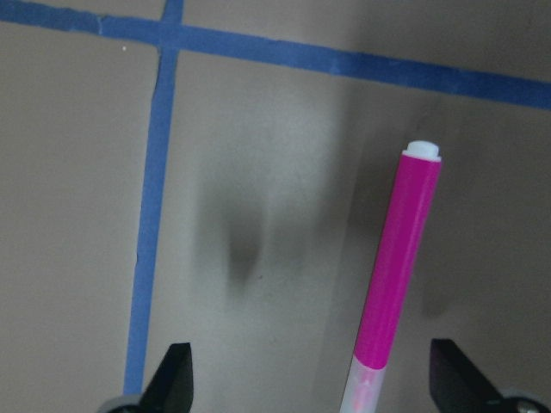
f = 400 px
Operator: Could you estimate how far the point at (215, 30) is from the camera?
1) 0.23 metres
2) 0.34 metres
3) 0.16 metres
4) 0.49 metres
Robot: 3) 0.16 metres
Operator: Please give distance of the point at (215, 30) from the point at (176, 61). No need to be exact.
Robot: 0.02 metres
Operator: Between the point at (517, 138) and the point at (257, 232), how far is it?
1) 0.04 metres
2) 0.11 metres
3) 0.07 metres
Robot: 2) 0.11 metres
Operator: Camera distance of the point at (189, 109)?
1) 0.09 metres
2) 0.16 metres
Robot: 2) 0.16 metres
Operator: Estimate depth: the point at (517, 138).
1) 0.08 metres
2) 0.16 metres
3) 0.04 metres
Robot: 2) 0.16 metres
